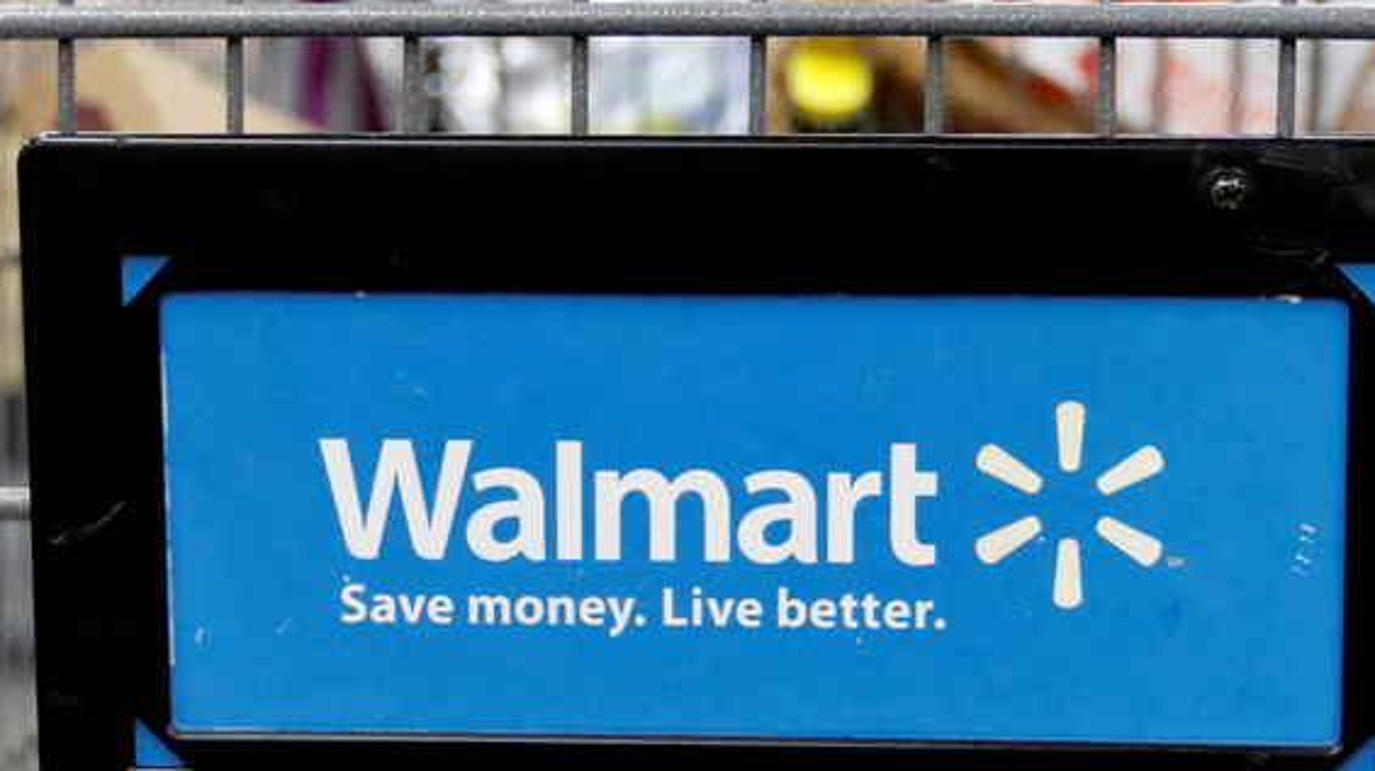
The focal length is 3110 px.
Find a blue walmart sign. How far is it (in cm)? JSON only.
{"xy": [755, 516], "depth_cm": 74.3}
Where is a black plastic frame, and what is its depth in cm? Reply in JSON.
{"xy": [762, 246], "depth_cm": 74.3}
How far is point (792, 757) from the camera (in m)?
0.751
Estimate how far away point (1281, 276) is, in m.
0.741
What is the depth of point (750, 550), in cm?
74.4
